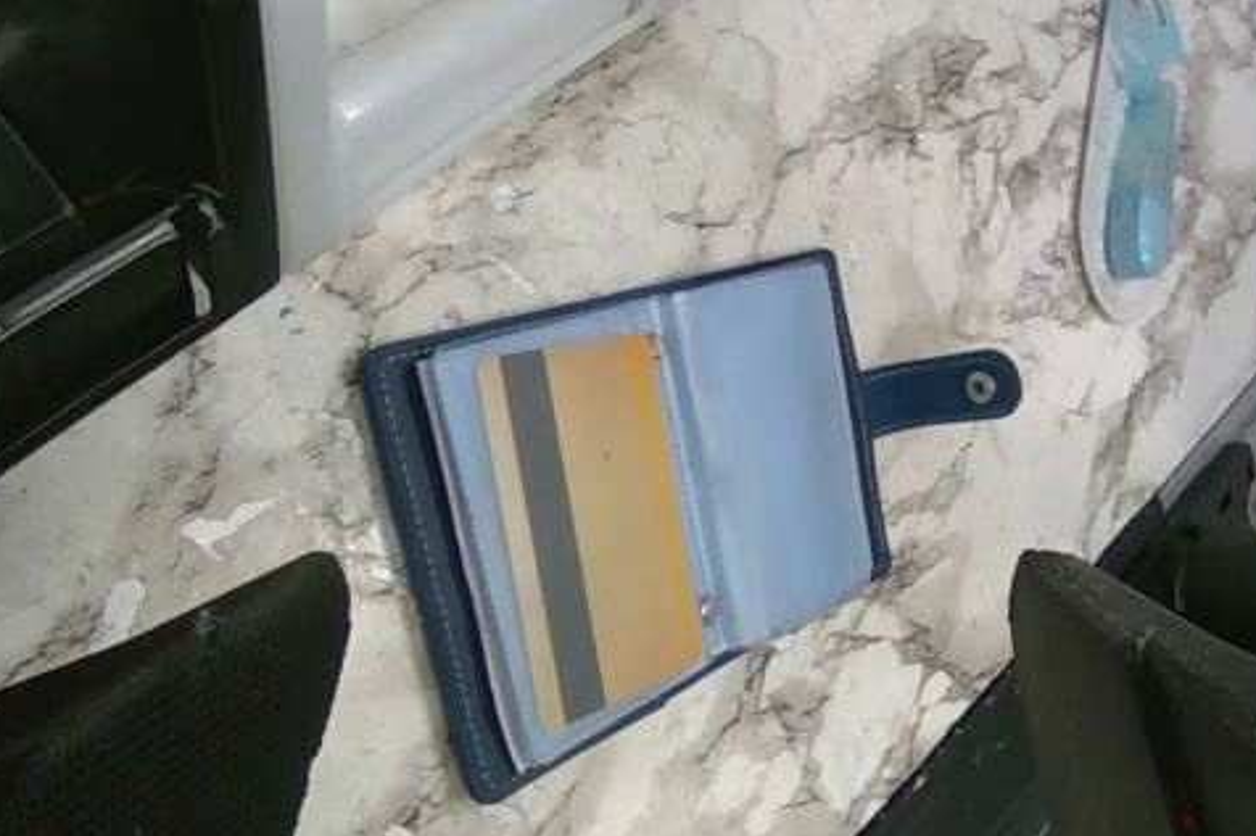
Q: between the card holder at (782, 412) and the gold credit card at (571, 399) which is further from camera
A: It would be the card holder.
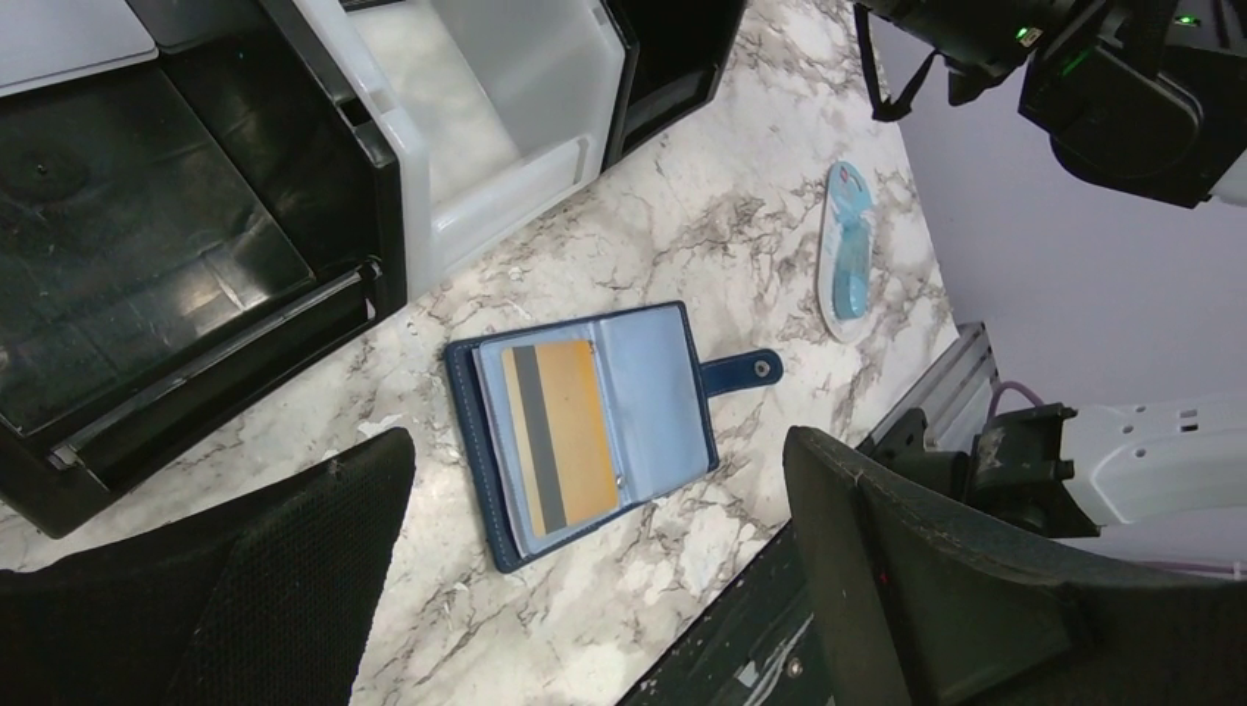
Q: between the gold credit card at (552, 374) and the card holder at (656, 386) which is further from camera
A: It would be the card holder.
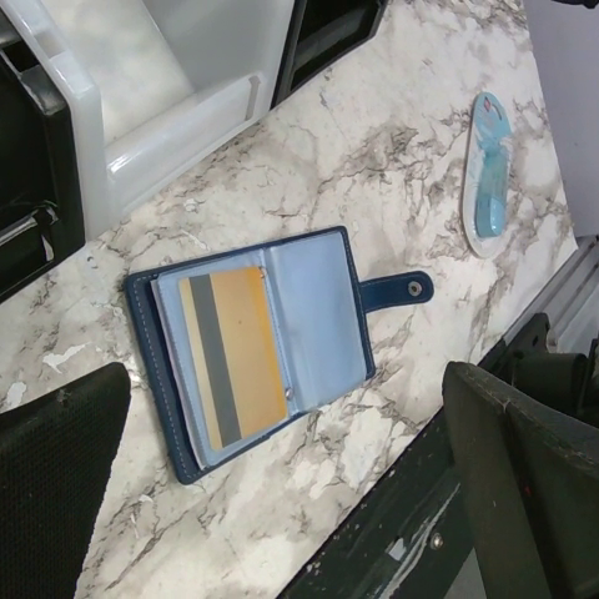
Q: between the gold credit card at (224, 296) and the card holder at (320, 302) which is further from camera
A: It would be the card holder.
